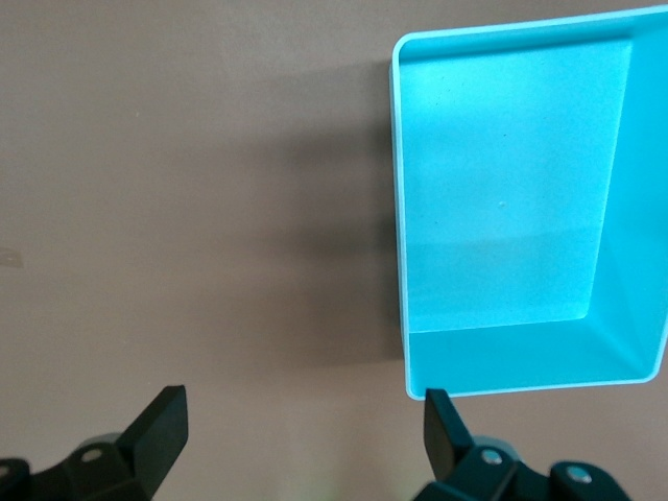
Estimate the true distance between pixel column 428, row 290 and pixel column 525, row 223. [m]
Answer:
0.126 metres or so.
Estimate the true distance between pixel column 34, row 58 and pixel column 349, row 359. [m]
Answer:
0.446 metres or so.
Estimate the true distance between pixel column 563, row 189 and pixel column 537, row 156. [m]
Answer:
0.048 metres or so.
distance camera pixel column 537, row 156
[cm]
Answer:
Its depth is about 40.2 centimetres.
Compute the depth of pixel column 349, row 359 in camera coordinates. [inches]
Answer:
Approximately 19.6 inches.
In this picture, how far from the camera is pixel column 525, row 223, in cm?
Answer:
Looks like 42.9 centimetres.
